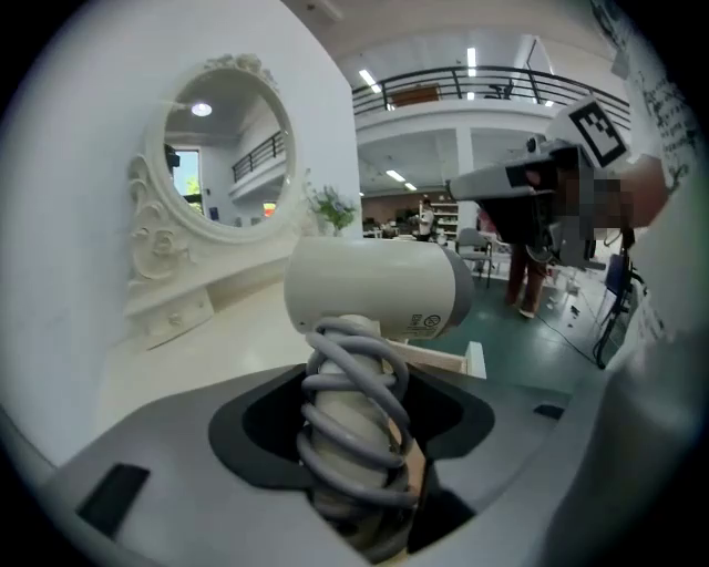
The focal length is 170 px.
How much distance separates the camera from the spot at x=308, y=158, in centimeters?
Approximately 61 cm

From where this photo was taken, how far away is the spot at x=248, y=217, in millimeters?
Approximately 478 mm

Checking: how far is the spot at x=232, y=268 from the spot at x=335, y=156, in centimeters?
Approximately 81 cm

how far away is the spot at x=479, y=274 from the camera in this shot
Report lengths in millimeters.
Approximately 2532 mm

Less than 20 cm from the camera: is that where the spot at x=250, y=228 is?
No

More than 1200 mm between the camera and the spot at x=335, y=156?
No

